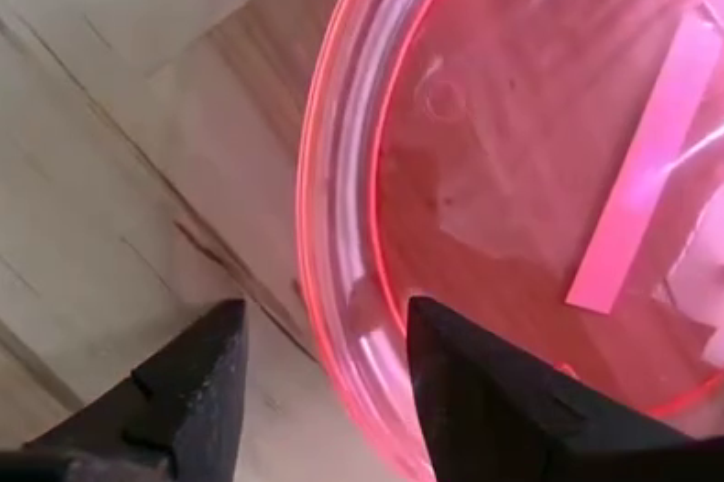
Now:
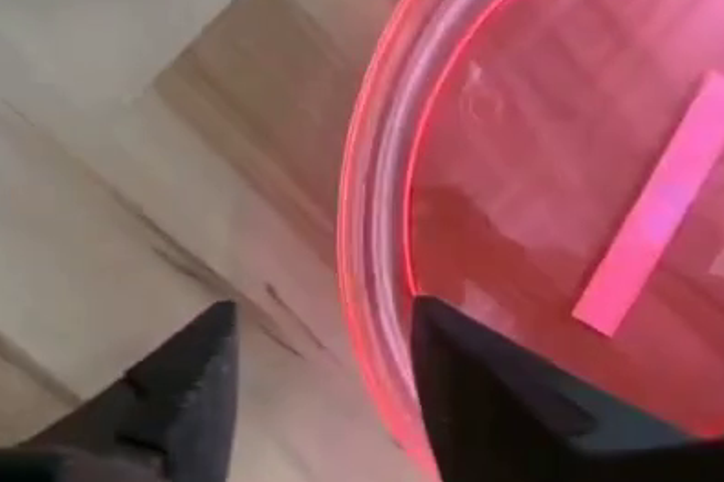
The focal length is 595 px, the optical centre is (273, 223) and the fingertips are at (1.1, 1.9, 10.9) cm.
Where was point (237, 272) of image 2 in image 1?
[264, 263]
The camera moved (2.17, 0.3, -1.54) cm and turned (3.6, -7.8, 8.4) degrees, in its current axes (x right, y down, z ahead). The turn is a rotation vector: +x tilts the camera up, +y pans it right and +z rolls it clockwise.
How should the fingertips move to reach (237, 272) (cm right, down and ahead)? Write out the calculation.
Same point in image 1: (264, 263)
Lens distortion: small
Corrected for the turn = (264, 263) rotated by (-3.6, 7.8, -8.4) degrees = (354, 296)
Parallax in x = 354 - 237 = 117 px
Pixels from centre = 354 - 273 = 81 px
Depth = (focal length * move right - pixels from centre * move ahead) / parallax = (595 * 2.17 - 81 * (-1.54)) / 117 = (1291.15 - (-124.74)) / 117 = 1415.89 / 117 = 12.1 cm
Right of the camera = (x - centre x) * depth / focal length = (237 - 273) * 12.1 / 595 = -0.7 cm
Down from the camera = (y - centre y) * depth / focal length = (272 - 223) * 12.1 / 595 = 1.0 cm
From the fingertips = (right, down, depth) - fingertips = (-0.7, 1.0, 12.1) - (1.1, 1.9, 10.9) = (-1.8, -0.9, 1.2) cm
Between the fingers? maybe
